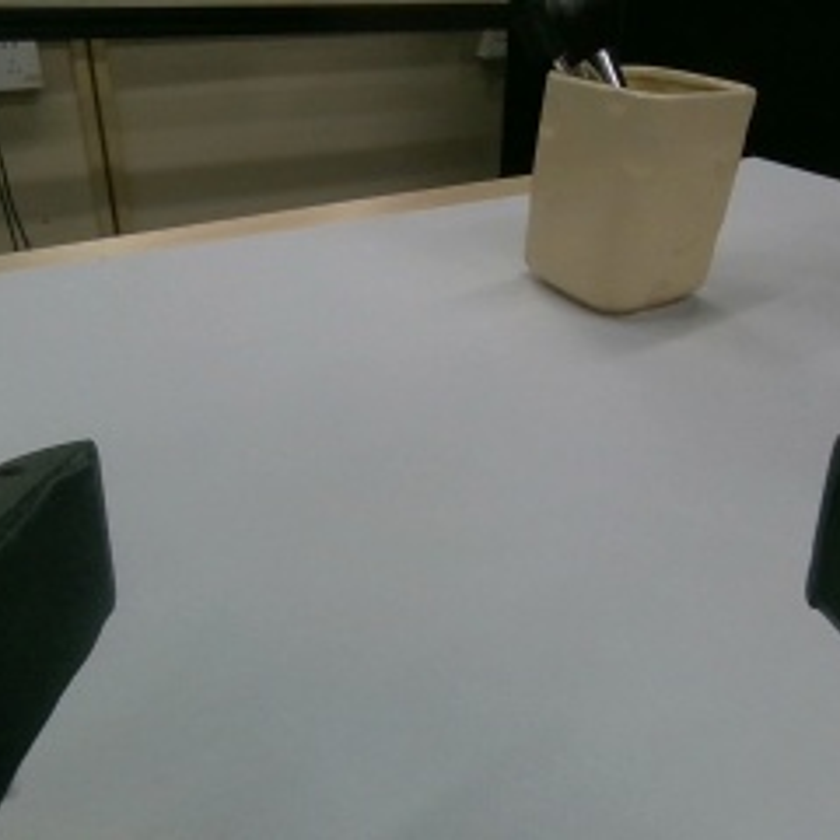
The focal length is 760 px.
Operator: How broad is the cup (mm)? Roughly is fine.
Robot: 98 millimetres
